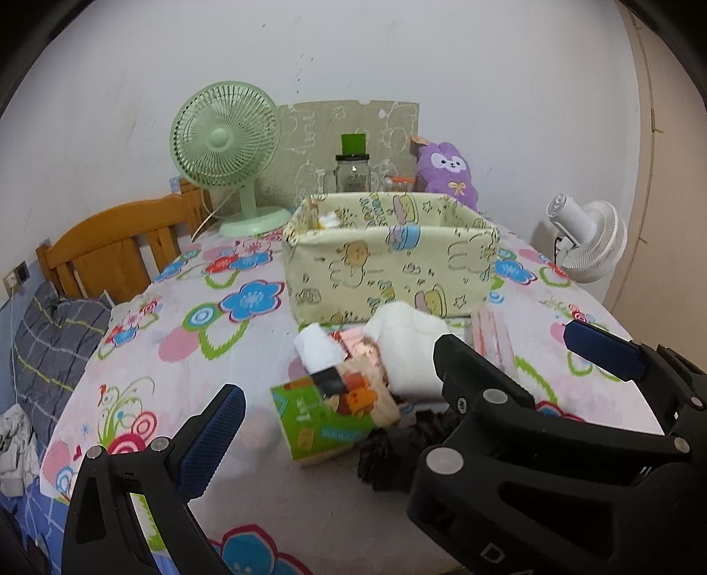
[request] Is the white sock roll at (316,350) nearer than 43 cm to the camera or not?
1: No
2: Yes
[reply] 2
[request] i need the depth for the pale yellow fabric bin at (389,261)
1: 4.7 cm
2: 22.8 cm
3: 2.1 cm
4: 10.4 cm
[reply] 2
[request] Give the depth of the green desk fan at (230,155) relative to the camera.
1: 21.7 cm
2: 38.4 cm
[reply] 2
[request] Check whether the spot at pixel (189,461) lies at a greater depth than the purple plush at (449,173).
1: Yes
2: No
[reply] 2
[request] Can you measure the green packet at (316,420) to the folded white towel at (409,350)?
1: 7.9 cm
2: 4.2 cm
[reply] 1
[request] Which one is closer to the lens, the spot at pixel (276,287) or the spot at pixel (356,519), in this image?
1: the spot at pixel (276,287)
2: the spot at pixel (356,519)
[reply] 2
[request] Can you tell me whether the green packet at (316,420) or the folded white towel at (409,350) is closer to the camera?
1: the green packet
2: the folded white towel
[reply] 1
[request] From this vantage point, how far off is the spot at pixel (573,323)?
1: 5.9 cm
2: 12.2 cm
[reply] 2
